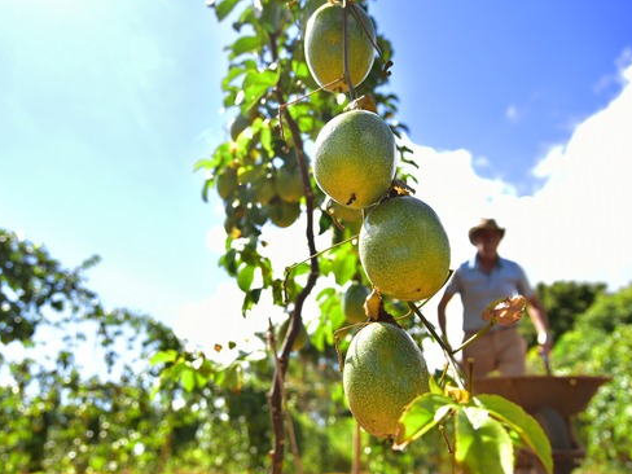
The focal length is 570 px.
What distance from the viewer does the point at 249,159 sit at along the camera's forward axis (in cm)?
234

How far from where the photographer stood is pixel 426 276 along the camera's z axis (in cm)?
102

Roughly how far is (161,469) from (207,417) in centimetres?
76

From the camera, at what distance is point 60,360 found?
6.83m

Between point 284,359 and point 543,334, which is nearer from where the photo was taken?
point 284,359

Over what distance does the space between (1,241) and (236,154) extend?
4.77 meters

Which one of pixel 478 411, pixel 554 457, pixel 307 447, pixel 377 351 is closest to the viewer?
pixel 478 411

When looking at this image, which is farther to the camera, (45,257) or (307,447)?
(307,447)

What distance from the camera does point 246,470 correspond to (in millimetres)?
7087

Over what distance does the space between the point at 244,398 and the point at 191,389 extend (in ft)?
12.4

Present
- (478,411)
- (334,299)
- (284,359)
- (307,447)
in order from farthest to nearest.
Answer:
(307,447)
(334,299)
(284,359)
(478,411)

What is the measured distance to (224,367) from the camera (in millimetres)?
2087

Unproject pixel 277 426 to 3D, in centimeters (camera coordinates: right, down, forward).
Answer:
(-12, 61, 186)

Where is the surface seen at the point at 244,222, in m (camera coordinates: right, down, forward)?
(-0.29, -0.06, 2.29)

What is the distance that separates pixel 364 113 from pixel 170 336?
6.33 meters

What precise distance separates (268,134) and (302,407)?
8468 mm

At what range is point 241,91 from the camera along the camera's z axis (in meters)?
1.99

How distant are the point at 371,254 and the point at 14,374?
286 inches

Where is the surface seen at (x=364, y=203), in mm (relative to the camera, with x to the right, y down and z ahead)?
(95, -65, 1112)

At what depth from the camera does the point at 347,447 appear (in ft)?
31.5

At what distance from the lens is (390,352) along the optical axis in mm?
1004

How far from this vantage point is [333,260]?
6.92ft

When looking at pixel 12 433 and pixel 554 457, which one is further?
pixel 12 433
